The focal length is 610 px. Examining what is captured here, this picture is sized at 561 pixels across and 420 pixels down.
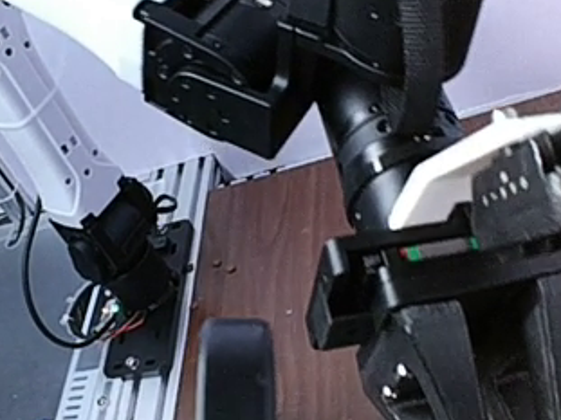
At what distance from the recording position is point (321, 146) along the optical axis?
2.337ft

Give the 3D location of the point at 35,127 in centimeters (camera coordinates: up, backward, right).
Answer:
(6.1, -43.2, -18.4)

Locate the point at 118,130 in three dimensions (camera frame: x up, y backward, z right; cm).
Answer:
(10.0, -75.3, -20.5)

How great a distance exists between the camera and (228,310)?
22.61 inches

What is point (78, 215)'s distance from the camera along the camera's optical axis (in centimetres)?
47.9

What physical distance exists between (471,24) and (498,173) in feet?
0.284

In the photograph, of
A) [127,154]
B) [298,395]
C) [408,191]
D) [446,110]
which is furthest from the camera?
[127,154]

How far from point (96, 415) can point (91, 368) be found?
5.9 centimetres

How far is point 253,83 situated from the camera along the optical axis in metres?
0.254

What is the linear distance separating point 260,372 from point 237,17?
8.94 inches

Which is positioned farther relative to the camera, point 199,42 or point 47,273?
point 47,273

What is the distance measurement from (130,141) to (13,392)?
348 mm

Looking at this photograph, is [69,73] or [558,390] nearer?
[558,390]

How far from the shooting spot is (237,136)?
0.271 meters

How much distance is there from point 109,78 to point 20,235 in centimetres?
26.4

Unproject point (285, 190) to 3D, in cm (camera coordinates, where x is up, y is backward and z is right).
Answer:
(2.2, -67.5, 0.6)

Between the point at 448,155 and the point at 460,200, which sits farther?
the point at 460,200

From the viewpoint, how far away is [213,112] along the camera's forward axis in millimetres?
267

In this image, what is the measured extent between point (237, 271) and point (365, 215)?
39.1 cm

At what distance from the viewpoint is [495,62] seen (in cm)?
66.7

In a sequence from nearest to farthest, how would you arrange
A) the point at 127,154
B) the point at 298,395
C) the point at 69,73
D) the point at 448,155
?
the point at 448,155, the point at 298,395, the point at 69,73, the point at 127,154

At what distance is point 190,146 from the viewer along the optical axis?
77.2 centimetres

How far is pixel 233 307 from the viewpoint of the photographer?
57.7cm
